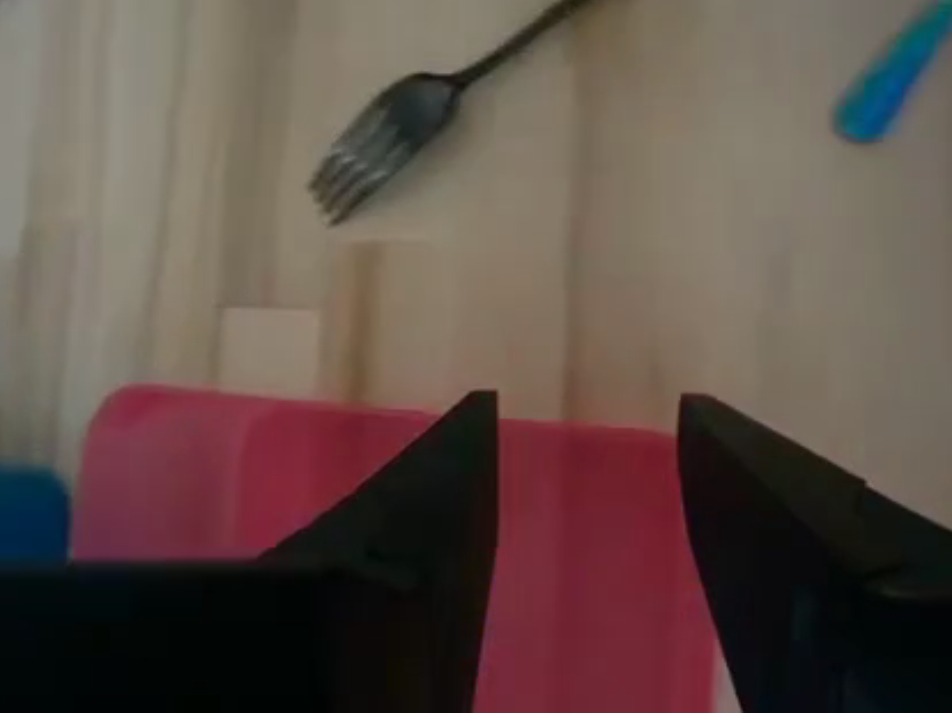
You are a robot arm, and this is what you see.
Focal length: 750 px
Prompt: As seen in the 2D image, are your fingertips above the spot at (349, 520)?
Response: Yes.

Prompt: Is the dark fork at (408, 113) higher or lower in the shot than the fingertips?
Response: Higher.

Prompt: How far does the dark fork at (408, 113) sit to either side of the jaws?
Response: Left 6 cm.

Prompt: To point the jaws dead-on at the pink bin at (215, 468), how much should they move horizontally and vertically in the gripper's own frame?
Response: Left 13 cm; down 10 cm.

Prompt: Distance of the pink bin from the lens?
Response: 28 cm.

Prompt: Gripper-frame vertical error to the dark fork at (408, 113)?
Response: Up 3 cm.

